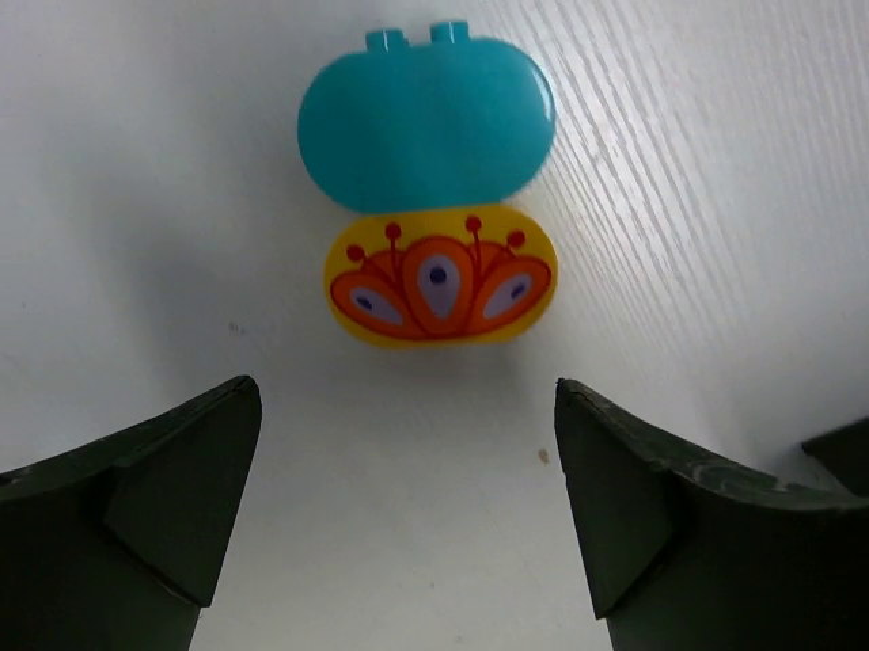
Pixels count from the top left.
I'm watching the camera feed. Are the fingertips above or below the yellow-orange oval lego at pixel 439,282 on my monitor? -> below
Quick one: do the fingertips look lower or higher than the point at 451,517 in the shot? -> higher
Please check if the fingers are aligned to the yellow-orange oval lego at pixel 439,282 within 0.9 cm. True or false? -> false
